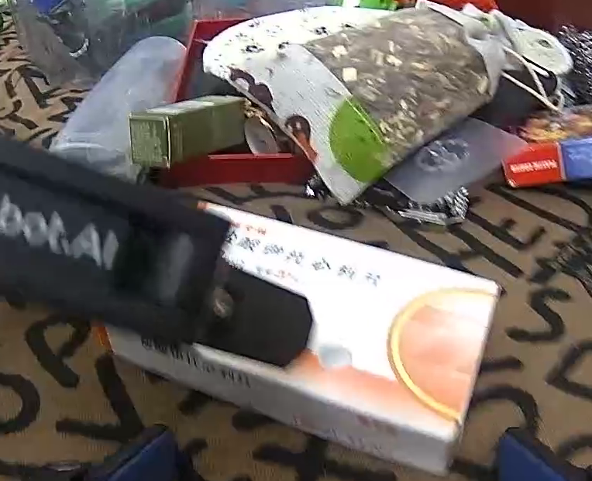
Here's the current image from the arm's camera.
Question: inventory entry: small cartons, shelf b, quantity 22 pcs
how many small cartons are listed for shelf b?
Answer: the entry lists 22 pcs of small cartons on shelf b.

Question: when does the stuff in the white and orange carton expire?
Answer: can't tell from the photo

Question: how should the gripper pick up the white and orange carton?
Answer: grip it gently by its sides so the thin cardboard doesn't get crushed.

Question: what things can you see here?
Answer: a white and orange carton, a small green box, a red tray, a see-through pouch, a silvery chain, a cloth with letters on it

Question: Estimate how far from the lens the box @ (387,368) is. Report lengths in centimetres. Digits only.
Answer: 15.1

